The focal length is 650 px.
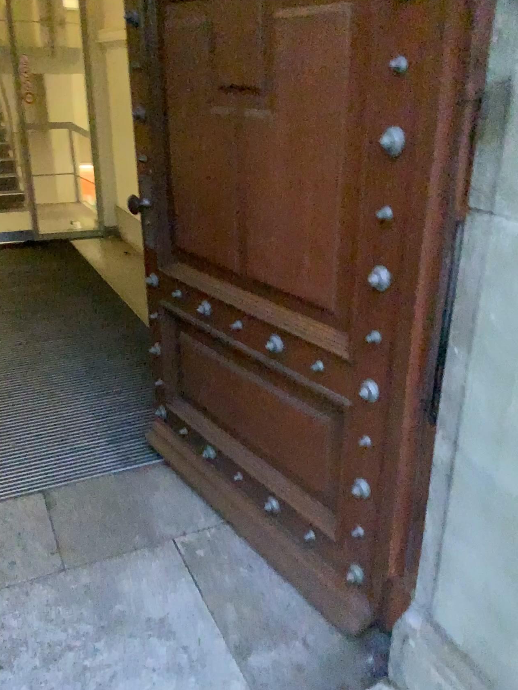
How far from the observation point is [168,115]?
7.22 feet

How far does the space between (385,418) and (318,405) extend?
0.28 meters

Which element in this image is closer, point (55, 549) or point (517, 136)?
point (517, 136)

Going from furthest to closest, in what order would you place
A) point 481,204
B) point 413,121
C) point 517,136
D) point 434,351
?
point 434,351
point 413,121
point 481,204
point 517,136

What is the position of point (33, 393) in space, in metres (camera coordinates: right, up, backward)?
(-1.15, -0.25, -3.34)

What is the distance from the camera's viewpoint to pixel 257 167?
185 cm

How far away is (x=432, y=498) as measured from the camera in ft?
5.07

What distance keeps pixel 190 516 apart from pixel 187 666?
68 centimetres

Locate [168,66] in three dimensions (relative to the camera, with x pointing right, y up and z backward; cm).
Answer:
(-30, 91, -214)

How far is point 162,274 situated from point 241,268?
0.51 meters

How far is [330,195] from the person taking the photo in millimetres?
1623

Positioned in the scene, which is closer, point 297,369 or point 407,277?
point 407,277

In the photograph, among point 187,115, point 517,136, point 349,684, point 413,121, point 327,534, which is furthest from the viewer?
point 187,115

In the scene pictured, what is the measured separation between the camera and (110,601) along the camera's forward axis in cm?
200

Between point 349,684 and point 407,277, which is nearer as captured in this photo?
point 407,277

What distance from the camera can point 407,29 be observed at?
1.33m

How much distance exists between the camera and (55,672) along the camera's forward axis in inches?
69.6

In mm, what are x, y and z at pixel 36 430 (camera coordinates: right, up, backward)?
(-1017, -393, -2990)

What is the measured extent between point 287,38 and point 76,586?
1.72m

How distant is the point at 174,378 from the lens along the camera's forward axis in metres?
2.64

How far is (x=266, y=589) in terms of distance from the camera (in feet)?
6.76

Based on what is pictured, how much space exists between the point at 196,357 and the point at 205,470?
442 millimetres

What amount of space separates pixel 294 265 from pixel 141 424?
4.95 ft
